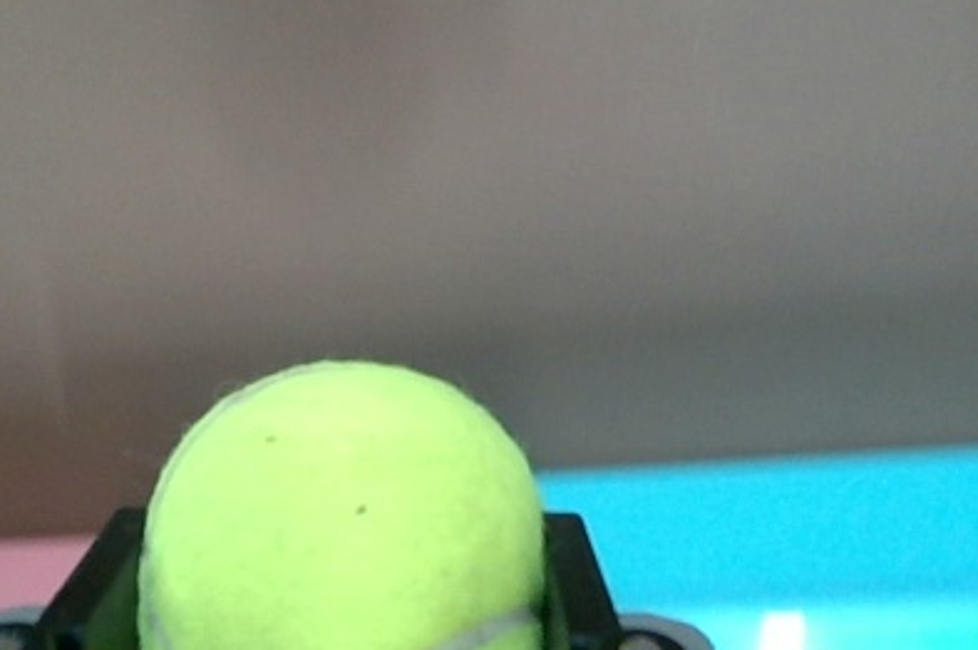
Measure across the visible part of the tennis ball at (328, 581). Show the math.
True size ~ 5.7 cm
Opposite edges: (140, 581), (542, 581)
Apparent size = 542 - 140 = 402 px
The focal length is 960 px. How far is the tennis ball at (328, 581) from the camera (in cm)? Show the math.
Distance = focal length * true size / apparent size = 960 * 5.7 / 402 = 13.6 cm
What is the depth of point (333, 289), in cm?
30.6
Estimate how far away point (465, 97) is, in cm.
29.1
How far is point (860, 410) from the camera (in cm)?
29.0
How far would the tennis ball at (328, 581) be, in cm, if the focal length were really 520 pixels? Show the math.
Distance = focal length * true size / apparent size = 520 * 5.7 / 402 = 7.4 cm
